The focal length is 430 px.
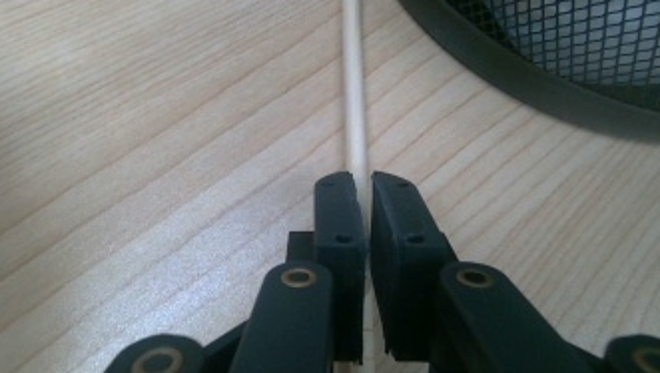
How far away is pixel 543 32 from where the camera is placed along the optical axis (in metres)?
0.127

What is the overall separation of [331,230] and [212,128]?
0.196ft

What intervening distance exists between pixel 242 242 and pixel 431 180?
0.055m

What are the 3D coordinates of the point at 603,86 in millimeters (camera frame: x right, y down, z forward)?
(77, -28, 124)

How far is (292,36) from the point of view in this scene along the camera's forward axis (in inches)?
5.31

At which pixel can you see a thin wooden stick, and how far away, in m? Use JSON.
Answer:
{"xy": [351, 66], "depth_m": 0.129}

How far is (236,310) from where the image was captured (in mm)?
107

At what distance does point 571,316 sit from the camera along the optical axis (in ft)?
0.381

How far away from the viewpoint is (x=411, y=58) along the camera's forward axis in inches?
5.37

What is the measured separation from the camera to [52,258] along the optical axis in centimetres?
10.7

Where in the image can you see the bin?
[593, 36]

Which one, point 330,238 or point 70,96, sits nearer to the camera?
point 330,238

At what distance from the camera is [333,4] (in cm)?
14.0

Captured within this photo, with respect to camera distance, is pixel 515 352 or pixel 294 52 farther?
pixel 294 52

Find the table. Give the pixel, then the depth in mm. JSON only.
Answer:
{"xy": [94, 146], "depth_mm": 117}

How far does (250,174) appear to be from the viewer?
4.68 inches

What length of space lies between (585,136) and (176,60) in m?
0.126

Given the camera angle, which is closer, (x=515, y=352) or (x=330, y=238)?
(x=515, y=352)

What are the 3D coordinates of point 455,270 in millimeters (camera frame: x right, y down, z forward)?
(21, 14, 73)
